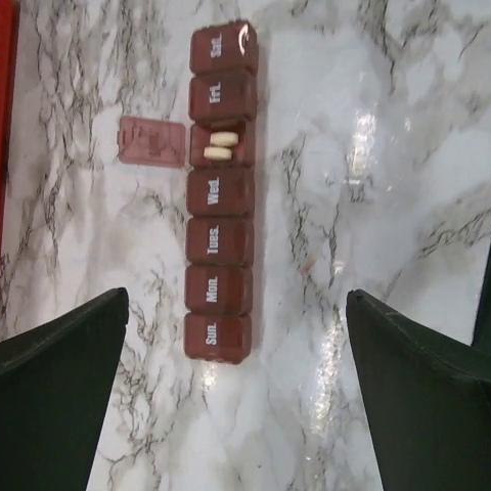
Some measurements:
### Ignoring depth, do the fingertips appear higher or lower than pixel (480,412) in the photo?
In the photo, the fingertips appear higher than pixel (480,412).

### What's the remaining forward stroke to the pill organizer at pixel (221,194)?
The pill organizer at pixel (221,194) is 93 millimeters ahead.

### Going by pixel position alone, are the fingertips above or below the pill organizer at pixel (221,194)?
In the photo, the fingertips are below the pill organizer at pixel (221,194).

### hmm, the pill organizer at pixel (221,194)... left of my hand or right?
Looks like left.

